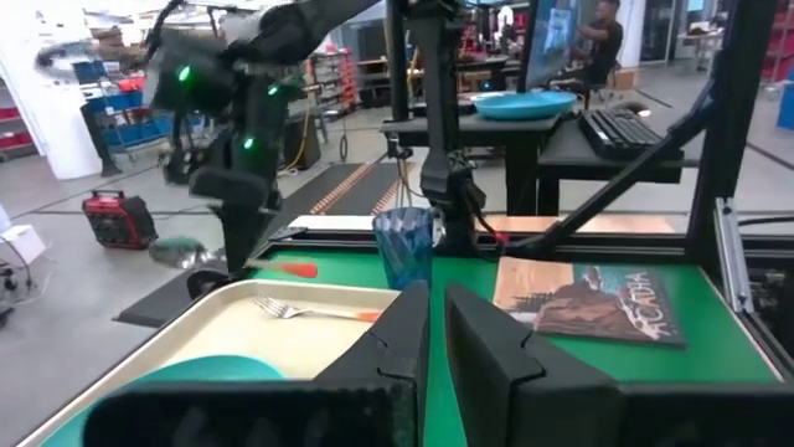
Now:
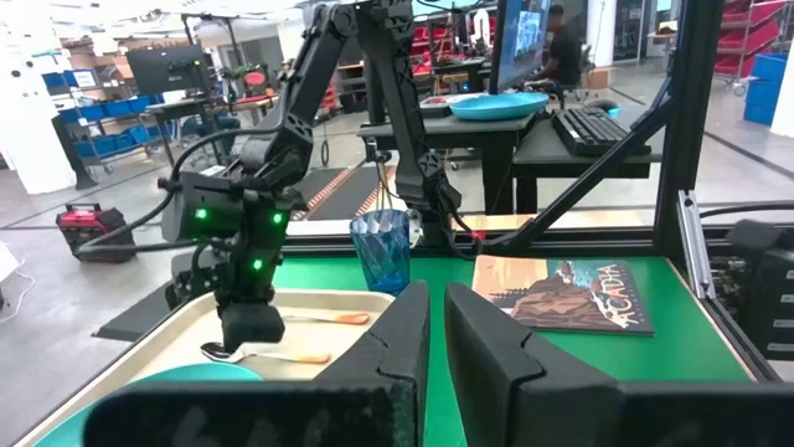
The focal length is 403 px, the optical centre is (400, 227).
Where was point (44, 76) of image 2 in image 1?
[74, 65]
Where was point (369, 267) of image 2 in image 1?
[390, 265]
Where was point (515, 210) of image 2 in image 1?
[537, 211]
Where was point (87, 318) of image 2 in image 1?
[109, 302]
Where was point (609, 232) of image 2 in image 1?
[639, 239]
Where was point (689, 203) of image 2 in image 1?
[727, 211]
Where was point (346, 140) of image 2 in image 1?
[366, 136]
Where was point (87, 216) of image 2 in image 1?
[111, 203]
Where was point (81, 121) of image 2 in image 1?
[108, 109]
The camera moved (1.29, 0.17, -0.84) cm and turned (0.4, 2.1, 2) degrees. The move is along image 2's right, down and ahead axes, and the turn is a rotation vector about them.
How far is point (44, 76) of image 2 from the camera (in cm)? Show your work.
Match in image 1: (74, 65)
Lens distortion: small
With the camera's turn undone = (74, 65) rotated by (-0.4, -2.1, -2) degrees = (44, 75)
Shift in y = 75 - 76 = -1 px, too small to triangulate
Estimated depth ≈ 471.9 cm
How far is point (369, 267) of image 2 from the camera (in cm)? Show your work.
Match in image 1: (390, 265)
Lens distortion: small
With the camera's turn undone = (390, 265) rotated by (-0.4, -2.1, -2) degrees = (377, 268)
Shift in x = 377 - 369 = 8 px, too small to triangulate
Estimated depth ≈ 59.5 cm
